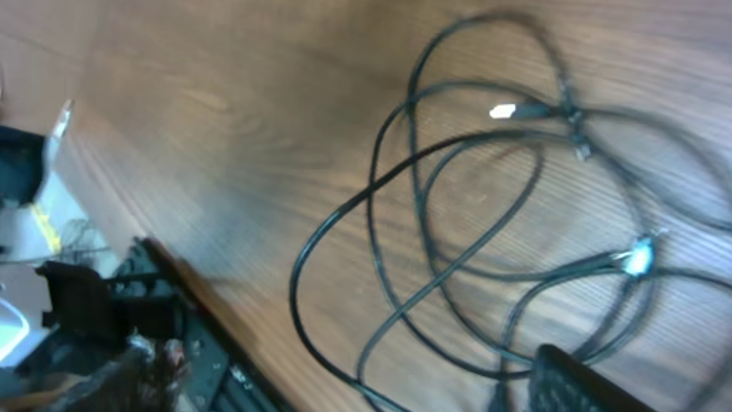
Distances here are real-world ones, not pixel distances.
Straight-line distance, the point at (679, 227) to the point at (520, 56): 15.3cm.
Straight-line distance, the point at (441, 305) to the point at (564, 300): 8.4cm.
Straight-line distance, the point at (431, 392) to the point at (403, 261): 9.6cm.
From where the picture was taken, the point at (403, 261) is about 36.2cm away.
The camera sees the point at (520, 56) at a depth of 33.1cm.
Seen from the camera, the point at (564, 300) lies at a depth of 29.0cm.
